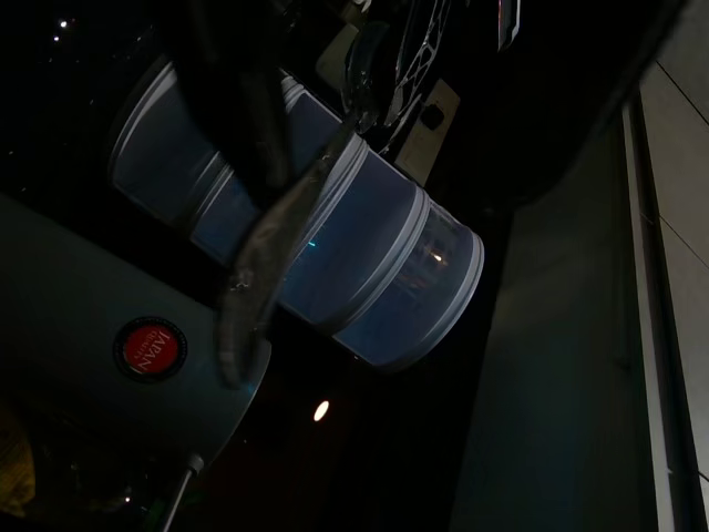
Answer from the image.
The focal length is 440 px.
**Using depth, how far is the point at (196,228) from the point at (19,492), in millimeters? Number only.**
273

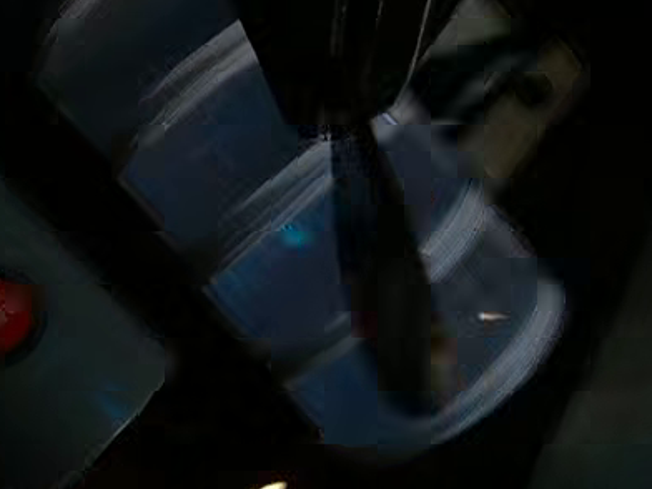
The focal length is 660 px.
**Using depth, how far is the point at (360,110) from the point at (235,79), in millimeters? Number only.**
371

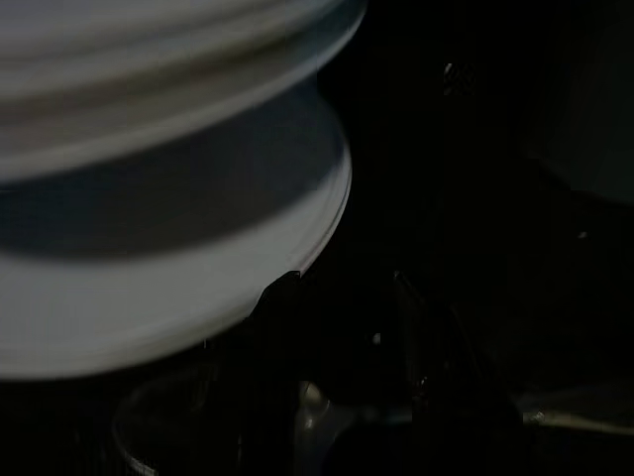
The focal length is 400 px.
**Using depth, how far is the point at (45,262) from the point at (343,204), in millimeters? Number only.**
139

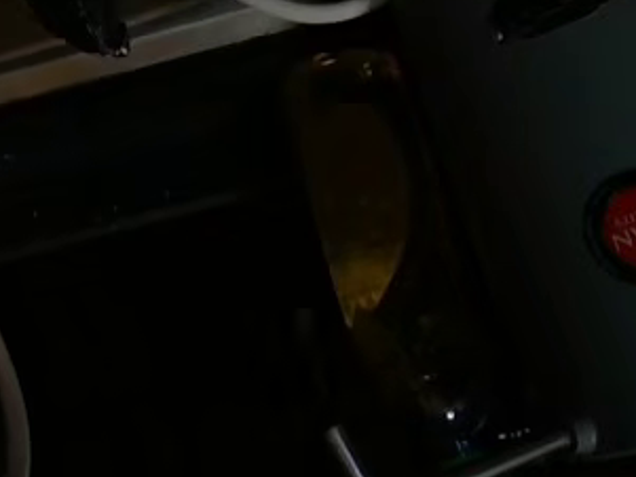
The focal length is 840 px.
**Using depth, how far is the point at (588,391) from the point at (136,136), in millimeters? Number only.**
309

